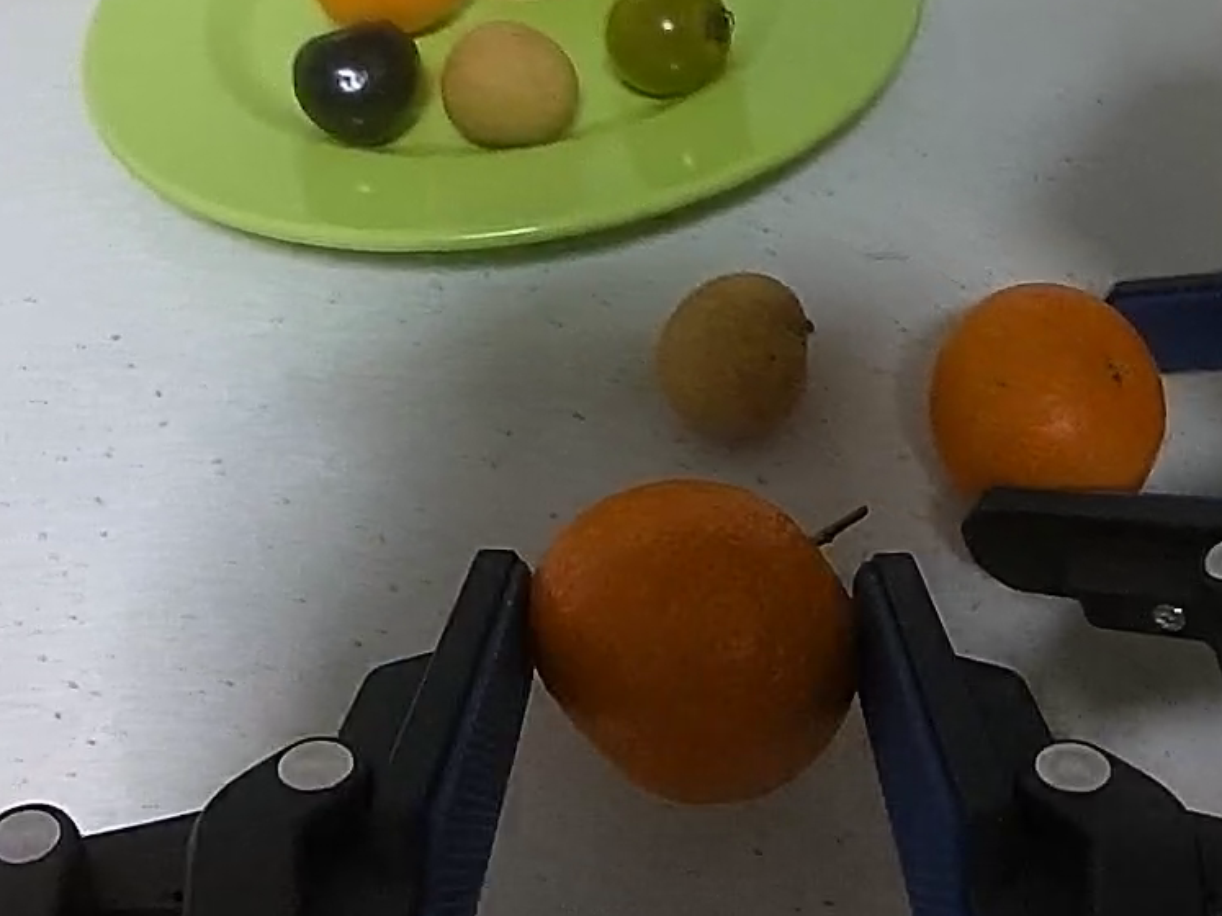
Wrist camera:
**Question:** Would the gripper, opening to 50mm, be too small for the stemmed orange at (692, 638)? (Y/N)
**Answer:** N

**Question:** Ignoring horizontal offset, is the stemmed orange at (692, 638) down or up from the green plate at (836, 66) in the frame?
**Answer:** down

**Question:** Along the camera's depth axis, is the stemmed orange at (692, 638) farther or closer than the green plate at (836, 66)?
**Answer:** closer

